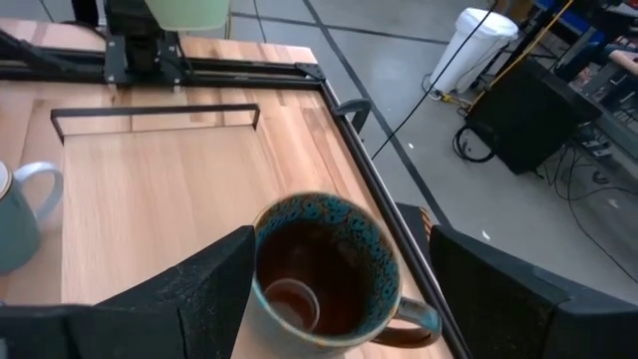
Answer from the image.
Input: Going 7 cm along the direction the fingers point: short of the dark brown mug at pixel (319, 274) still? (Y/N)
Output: Y
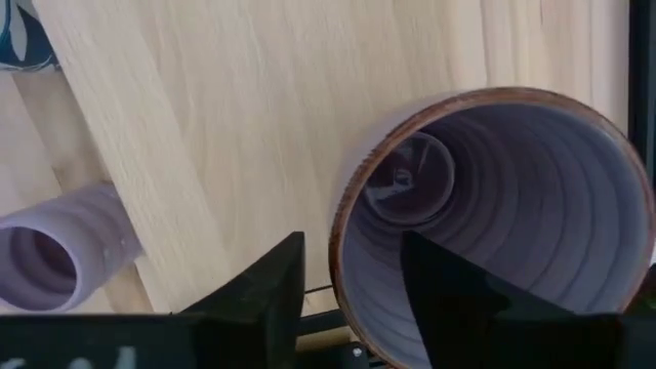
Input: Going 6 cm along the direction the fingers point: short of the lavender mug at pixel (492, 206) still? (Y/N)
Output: N
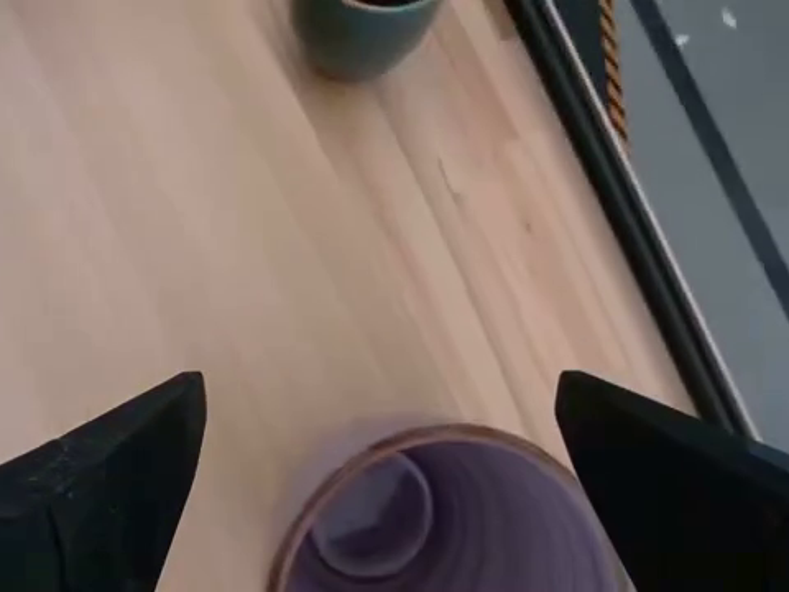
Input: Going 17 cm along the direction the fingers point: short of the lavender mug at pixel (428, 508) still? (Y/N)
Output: N
